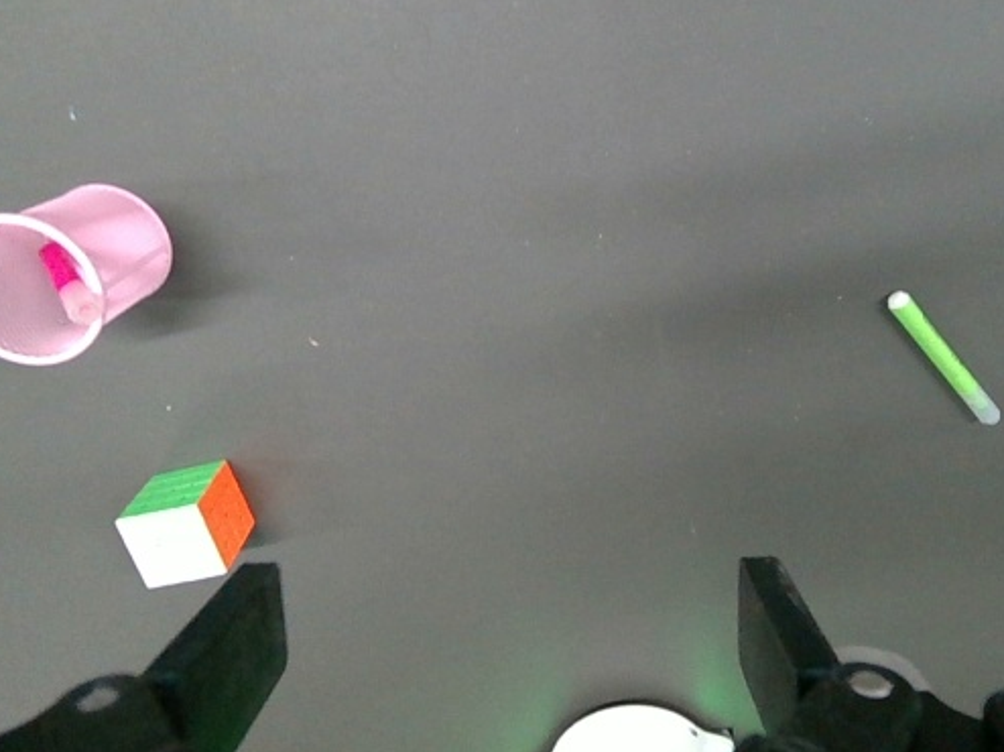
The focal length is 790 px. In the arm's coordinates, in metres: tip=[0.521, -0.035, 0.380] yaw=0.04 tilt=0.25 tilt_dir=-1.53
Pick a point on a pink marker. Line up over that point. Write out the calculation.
Pink marker: pixel (80, 303)
Going straight down, the gripper lands at: (544, 217)
Error right in the image: about -0.255 m
Error up in the image: about -0.018 m
Image right, in the arm's axes = (cos(yaw), sin(yaw)) = (cos(0.04), sin(0.04)) = (0.999, 0.040)
Image up, in the arm's axes = (-sin(yaw), cos(yaw)) = (-0.040, 0.999)
Move = error right * image right + error up * image up = -0.255 * (0.999, 0.040) + (-0.018) * (-0.040, 0.999) = (-0.254, -0.028) m
Target = tip + move = (0.521, -0.035) + (-0.254, -0.028) = (0.267, -0.063) m
Distance to move = sqrt((-0.254)^2 + (-0.028)^2) = 0.256 m
Lined up already (within 0.02 m)? 0.256 >= 0.02, so no
